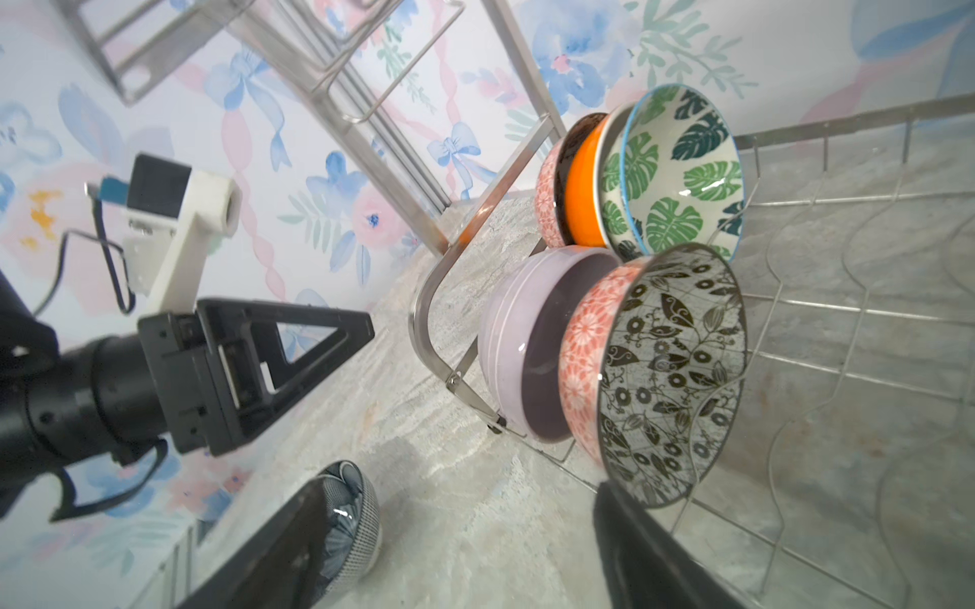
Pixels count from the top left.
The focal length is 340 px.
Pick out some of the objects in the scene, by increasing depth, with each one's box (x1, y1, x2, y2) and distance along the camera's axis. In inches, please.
- light purple bowl: [478, 246, 620, 442]; 6.8 in
- black floral patterned bowl: [598, 243, 746, 507]; 8.2 in
- green leaf patterned bowl: [594, 104, 642, 261]; 8.6 in
- orange bowl: [565, 117, 609, 247]; 9.0 in
- green leaf patterned bowl: [619, 85, 745, 260]; 10.5 in

